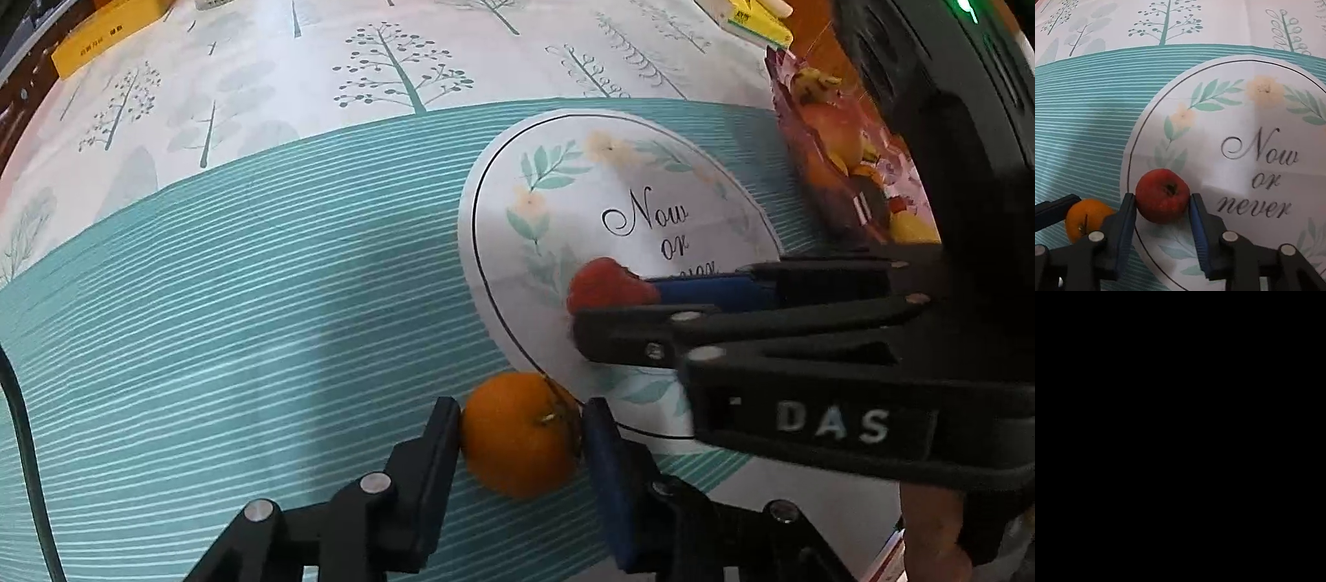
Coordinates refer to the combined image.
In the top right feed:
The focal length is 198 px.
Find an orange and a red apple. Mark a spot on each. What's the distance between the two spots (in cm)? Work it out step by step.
Orange: pixel (1086, 216), depth: about 11.8 cm
Red apple: pixel (1163, 194), depth: about 10.8 cm
Offset across the image: about 5.3 cm
Depth offset = 11.8 - 10.8 = 1.0 cm
Total distance = sqrt(offset across the image^2 + depth offset^2) = sqrt(5.3^2 + 1.0^2) = 5.4 cm
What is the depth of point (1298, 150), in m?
0.12
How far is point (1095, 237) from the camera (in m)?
0.08
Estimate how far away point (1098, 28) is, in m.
0.22
